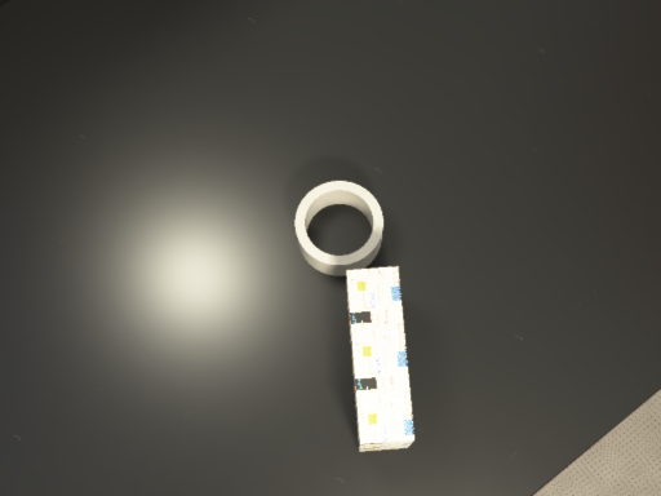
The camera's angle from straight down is 16°.
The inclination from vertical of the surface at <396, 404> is 90°.
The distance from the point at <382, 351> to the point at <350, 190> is 20.6 cm.
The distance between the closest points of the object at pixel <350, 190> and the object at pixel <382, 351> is 2.4 cm.
